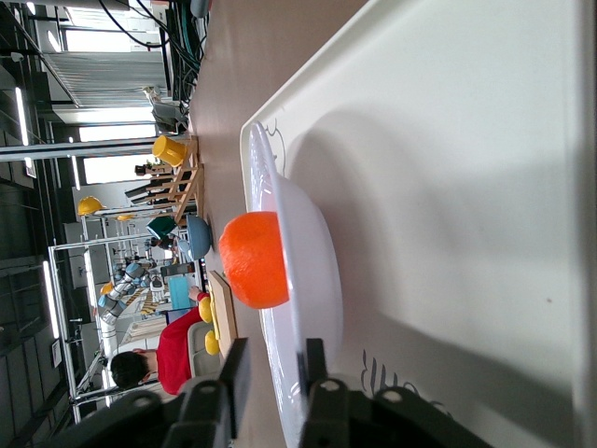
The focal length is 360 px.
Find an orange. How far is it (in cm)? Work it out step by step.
Location: (249, 240)
Endpoints: (246, 213), (258, 308)
Apparent span = √((258 - 246)² + (308 - 213)²) = 96 px
Actual span ≈ 6.3 cm
Distance from the camera = focal length · actual span / apparent span = 360 · 6.3 / 96 = 23.6 cm
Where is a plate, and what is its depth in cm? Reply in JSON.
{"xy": [312, 315], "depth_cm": 17.3}
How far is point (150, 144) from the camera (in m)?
1.301
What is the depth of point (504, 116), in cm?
11.3
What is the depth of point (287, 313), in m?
0.267
